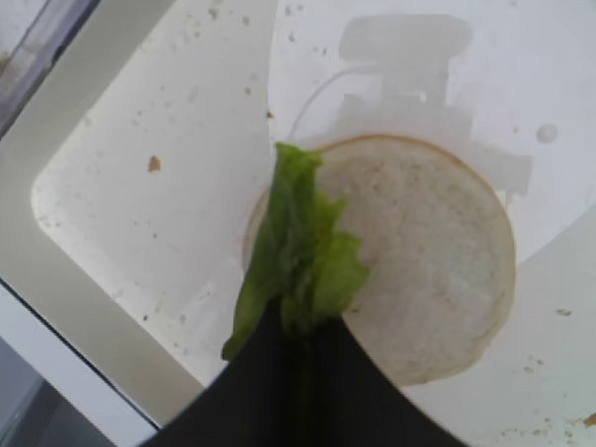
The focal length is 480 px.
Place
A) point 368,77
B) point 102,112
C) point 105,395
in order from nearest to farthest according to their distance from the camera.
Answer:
point 368,77 < point 102,112 < point 105,395

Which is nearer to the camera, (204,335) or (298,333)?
(298,333)

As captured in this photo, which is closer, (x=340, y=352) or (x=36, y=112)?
(x=340, y=352)

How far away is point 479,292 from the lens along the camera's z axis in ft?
0.54

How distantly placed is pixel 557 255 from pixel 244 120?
119 millimetres

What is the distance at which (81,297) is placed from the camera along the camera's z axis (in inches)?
8.13

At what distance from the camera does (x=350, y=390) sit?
0.08 m

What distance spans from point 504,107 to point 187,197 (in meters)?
0.12

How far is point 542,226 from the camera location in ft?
0.54

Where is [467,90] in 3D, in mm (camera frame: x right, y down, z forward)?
(55, -43, 154)

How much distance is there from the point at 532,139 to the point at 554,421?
11.2cm

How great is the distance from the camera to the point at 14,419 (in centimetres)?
39.2

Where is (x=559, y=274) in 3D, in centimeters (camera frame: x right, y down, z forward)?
(9.1, 1.8, 16.9)

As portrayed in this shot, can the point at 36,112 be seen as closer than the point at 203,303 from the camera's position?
Yes

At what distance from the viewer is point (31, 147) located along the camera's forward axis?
0.610 feet

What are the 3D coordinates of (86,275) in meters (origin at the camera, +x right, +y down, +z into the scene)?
(-0.092, 0.022, 0.212)

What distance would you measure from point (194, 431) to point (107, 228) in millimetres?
152

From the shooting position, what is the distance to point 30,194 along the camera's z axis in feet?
0.67

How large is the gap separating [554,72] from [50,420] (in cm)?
42.8

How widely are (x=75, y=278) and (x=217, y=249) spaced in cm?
6.5

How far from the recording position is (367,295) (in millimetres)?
173

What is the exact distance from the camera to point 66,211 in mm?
203

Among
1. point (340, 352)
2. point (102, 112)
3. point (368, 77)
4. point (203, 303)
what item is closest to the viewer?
point (340, 352)
